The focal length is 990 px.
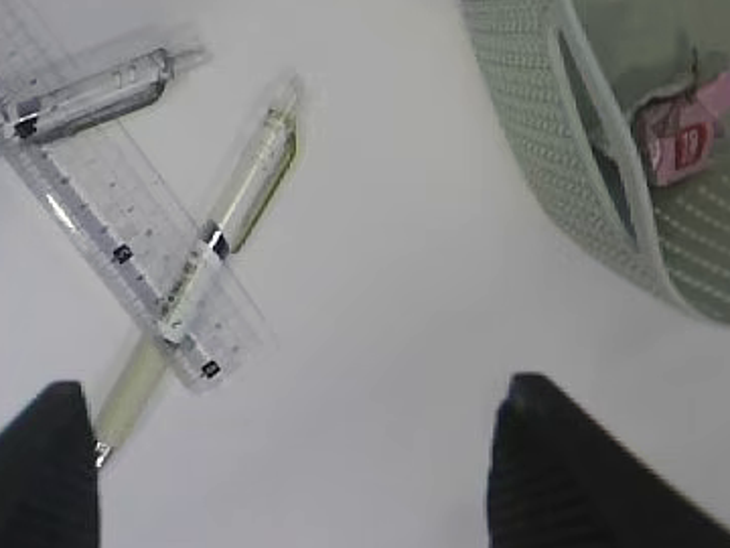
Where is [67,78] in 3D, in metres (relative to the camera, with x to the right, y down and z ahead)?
(-0.093, -0.061, 0.305)

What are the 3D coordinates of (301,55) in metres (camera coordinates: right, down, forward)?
(-0.022, -0.074, 0.332)

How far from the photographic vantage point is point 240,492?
0.357 m

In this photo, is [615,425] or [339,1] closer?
[339,1]

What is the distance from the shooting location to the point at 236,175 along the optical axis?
33.0 centimetres

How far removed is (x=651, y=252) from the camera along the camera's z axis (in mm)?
281

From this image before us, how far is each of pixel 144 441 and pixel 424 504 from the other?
110mm

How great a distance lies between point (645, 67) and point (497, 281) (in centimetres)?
9.7

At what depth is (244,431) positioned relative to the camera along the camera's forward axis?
0.353 m

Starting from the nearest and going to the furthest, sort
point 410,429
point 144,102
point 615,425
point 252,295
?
point 144,102
point 252,295
point 410,429
point 615,425

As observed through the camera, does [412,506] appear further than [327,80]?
Yes

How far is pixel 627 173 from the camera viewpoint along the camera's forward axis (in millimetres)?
270

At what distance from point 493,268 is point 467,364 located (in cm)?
3.7

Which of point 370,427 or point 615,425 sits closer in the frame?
point 370,427

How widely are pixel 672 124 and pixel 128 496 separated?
22.7 cm

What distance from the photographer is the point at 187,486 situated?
0.350m

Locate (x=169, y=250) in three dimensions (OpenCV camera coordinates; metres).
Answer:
(-0.065, -0.008, 0.328)

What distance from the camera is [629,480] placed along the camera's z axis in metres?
0.095

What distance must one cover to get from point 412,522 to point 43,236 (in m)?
0.174

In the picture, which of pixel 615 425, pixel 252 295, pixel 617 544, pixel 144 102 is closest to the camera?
pixel 617 544

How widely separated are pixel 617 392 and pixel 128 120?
0.716 feet

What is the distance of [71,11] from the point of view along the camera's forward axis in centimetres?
30.3

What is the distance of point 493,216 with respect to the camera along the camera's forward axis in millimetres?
370
